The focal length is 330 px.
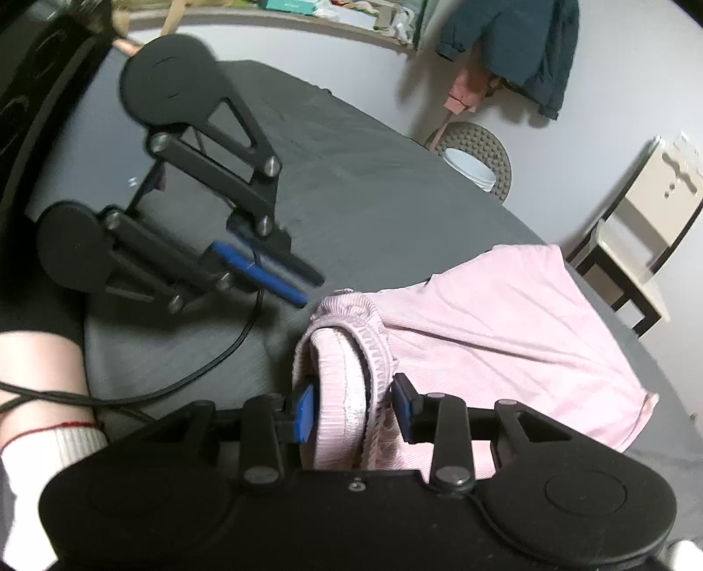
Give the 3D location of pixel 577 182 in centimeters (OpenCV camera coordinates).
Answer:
(102.2, -56.6, 118.8)

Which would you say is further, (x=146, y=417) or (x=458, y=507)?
(x=146, y=417)

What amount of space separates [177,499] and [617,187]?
1.679 m

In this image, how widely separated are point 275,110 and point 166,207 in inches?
11.67

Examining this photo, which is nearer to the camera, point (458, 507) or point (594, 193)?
point (458, 507)

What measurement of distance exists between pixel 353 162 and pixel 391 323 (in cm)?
24.9

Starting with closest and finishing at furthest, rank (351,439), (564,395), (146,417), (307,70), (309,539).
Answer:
1. (309,539)
2. (351,439)
3. (146,417)
4. (564,395)
5. (307,70)

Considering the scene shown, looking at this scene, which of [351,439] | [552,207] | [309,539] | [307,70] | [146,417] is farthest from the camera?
[552,207]

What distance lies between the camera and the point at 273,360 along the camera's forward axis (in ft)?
0.647

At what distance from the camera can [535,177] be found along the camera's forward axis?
1315mm

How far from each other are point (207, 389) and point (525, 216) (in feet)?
5.444

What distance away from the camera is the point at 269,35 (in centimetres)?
62.8

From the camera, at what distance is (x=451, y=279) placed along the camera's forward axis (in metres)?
0.296

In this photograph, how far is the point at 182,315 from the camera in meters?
0.193

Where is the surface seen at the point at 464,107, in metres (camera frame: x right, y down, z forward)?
(0.441, -0.808, 1.111)

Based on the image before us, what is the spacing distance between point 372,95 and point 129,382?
1318mm

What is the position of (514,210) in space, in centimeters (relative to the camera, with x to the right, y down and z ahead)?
(79.7, -47.8, 147.4)

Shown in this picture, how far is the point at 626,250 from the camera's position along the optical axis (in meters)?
0.975

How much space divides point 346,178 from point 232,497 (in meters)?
0.360

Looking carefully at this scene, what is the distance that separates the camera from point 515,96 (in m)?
1.162

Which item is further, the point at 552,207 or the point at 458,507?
the point at 552,207

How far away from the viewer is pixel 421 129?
1.525 metres

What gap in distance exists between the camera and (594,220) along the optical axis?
121.3 cm
